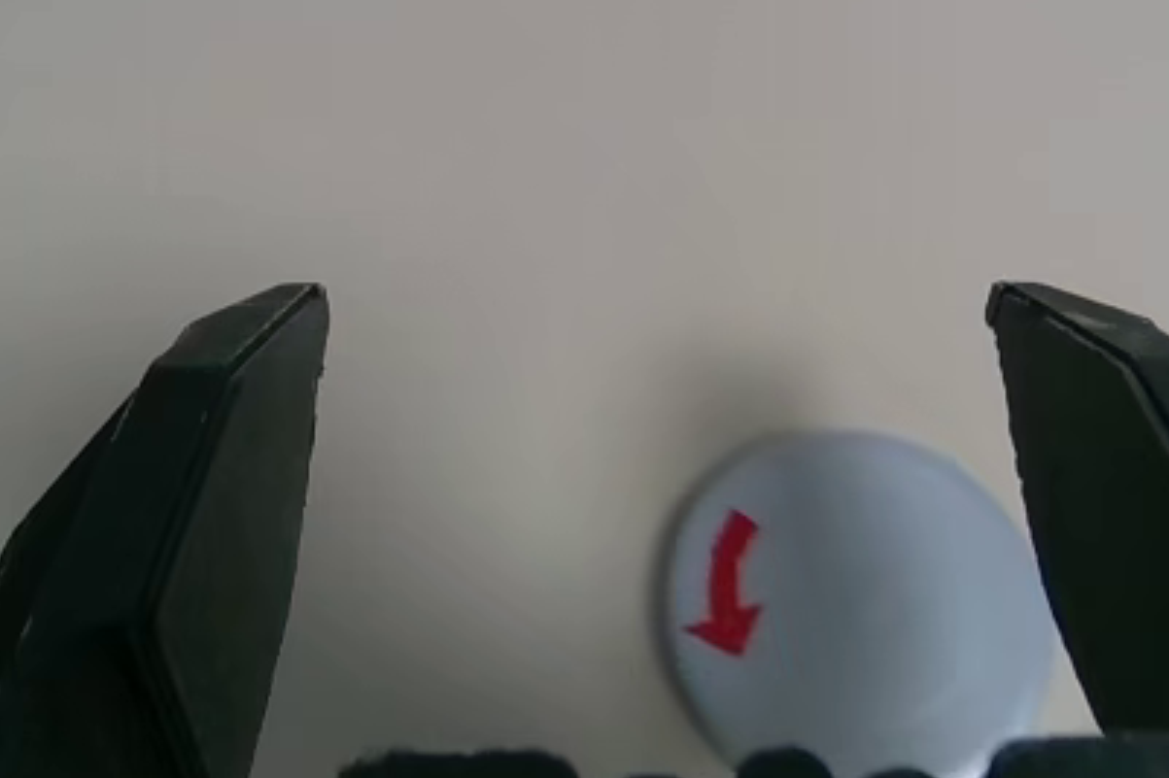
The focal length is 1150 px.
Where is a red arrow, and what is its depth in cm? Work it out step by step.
Location: (736, 543)
Edge pixels: (714, 649), (754, 524)
Size in pixels = √((754 − 714)² + (649 − 524)²) = 131 px
Actual size ≈ 1.8 cm
Distance from the camera = focal length × actual size ÷ size in pixels = 1150 × 1.8 ÷ 131 = 15.8 cm
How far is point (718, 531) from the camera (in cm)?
16.7
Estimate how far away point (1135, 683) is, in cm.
9.0
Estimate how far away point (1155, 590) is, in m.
0.09
